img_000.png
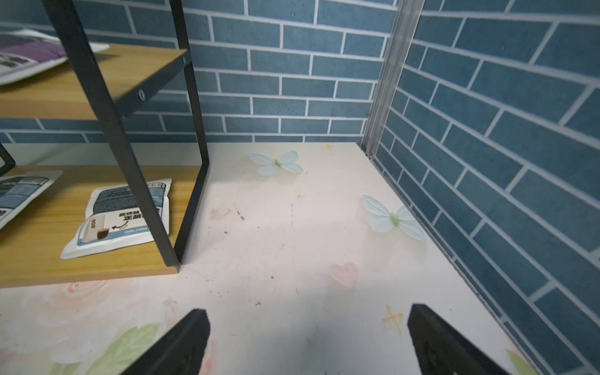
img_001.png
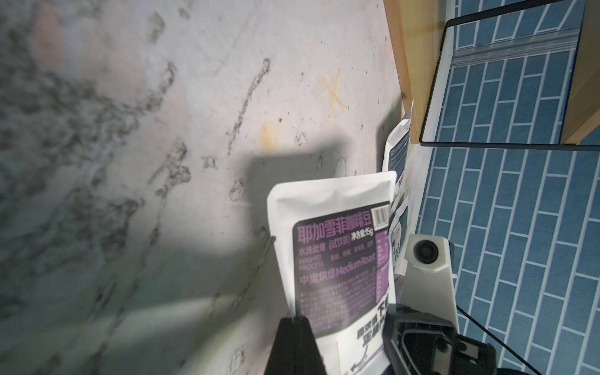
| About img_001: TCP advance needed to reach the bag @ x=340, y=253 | 26 millimeters |
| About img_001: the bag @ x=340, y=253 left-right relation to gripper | Right |
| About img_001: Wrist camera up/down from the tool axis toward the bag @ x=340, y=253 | Up |
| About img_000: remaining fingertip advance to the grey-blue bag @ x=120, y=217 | 158 millimeters |
